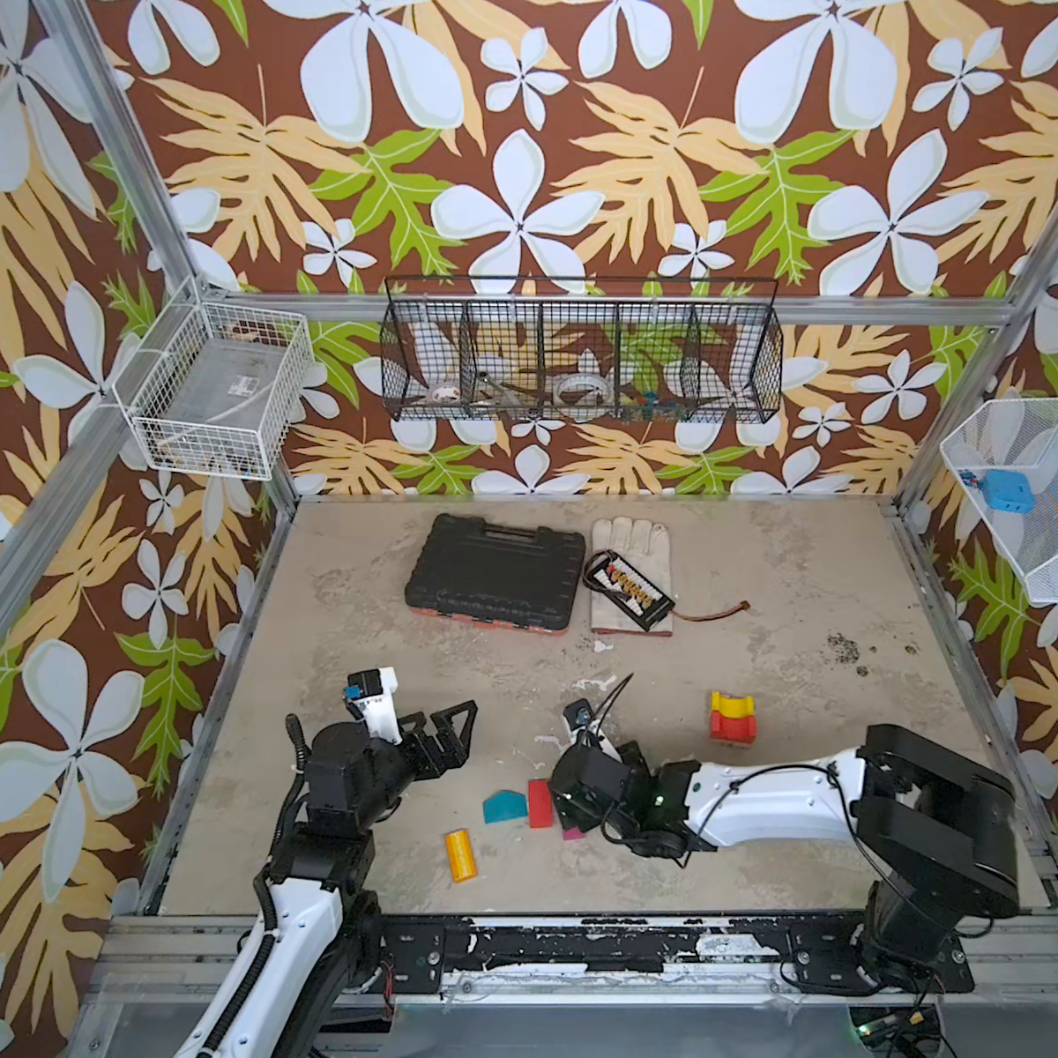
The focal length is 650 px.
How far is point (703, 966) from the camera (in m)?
0.756
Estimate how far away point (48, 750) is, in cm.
67.3
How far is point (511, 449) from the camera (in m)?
1.182
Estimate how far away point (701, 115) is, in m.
0.774
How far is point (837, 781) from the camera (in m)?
0.499
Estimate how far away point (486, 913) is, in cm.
79.5
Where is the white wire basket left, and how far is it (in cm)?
(219, 391), 87.3 cm
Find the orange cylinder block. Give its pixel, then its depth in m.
(458, 845), 0.830 m
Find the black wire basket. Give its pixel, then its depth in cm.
(467, 347), 97.8 cm
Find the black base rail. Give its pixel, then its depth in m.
(540, 954), 0.763 m
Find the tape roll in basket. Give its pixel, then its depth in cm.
(582, 389), 100.0 cm
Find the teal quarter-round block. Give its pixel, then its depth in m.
(497, 808), 0.864 m
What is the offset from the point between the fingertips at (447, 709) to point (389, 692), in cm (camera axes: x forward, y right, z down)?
-8.3, -5.3, -3.8
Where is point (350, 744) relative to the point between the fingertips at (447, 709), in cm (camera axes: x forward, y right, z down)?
-18.6, -6.4, -0.6
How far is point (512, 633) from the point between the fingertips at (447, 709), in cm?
21.5
